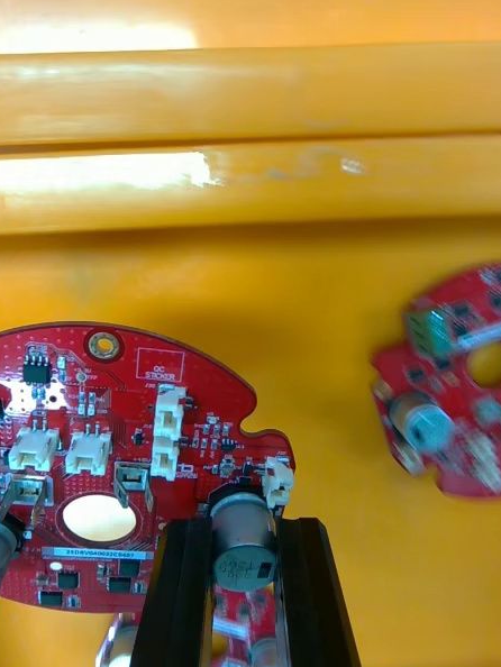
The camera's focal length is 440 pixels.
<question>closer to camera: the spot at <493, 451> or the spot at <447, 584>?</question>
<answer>spot at <493, 451></answer>
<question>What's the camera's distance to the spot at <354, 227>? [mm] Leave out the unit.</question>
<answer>151</answer>
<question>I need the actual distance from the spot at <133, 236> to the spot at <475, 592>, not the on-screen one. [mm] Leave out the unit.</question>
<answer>222</answer>
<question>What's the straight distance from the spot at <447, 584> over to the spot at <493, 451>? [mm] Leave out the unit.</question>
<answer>83</answer>
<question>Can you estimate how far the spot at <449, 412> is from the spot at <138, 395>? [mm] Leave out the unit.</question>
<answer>119</answer>
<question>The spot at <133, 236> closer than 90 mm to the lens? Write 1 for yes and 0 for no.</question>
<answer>0</answer>
